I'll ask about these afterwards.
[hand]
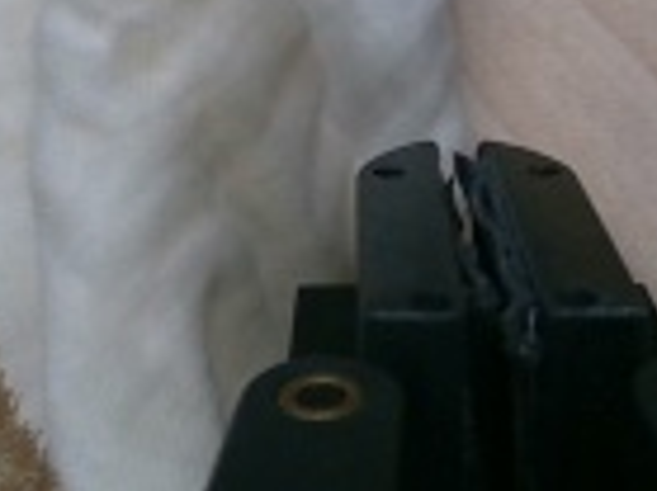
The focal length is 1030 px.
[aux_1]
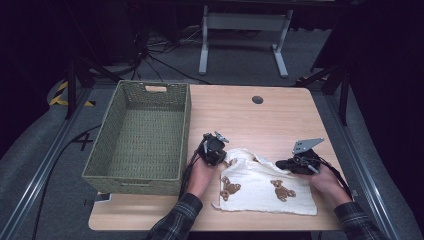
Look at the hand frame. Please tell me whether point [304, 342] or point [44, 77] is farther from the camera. point [44, 77]
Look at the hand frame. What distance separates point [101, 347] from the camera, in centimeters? 9.9 cm
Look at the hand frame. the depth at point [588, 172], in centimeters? 12.2 cm
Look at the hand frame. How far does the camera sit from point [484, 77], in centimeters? 12.1 cm
